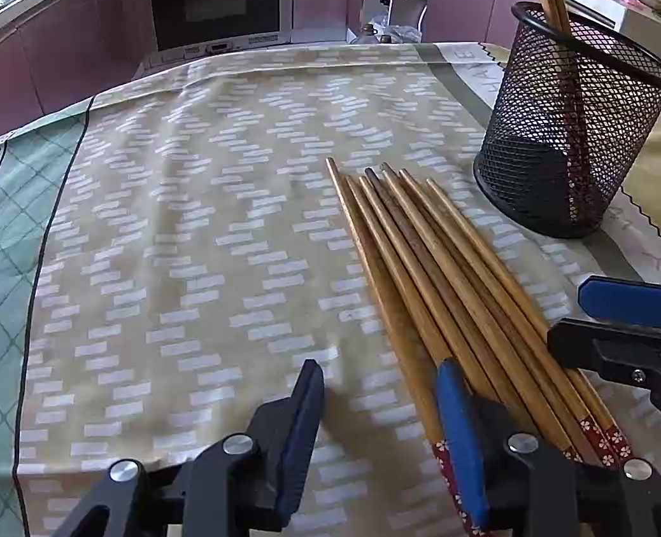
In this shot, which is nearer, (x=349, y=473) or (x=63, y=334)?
(x=349, y=473)

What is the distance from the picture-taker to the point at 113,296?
149mm

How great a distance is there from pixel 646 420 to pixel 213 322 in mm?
179

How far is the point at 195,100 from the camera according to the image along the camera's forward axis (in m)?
0.24

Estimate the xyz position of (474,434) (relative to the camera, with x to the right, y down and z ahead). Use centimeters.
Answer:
(3.1, 3.7, 7.7)

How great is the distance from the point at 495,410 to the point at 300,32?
250.9 centimetres

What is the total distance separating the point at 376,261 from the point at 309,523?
0.10m

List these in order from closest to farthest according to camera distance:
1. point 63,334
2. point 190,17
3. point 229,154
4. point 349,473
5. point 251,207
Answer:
point 349,473 → point 63,334 → point 251,207 → point 229,154 → point 190,17

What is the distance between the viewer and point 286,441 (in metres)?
0.08

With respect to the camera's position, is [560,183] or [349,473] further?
[560,183]

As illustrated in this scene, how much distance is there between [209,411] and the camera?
4.80 inches

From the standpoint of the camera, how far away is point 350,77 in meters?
0.27

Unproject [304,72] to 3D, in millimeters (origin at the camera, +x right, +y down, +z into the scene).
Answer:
(-23, -147, 269)

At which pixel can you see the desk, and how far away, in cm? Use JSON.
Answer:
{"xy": [172, 240], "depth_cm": 16.8}

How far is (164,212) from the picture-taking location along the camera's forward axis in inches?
6.97

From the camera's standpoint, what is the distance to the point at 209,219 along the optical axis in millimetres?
177

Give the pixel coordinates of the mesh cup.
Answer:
[572, 126]

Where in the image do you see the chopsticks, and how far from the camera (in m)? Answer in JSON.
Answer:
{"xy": [426, 273], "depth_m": 0.155}

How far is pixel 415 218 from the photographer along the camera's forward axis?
173 mm

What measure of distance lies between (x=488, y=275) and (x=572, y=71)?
0.09m
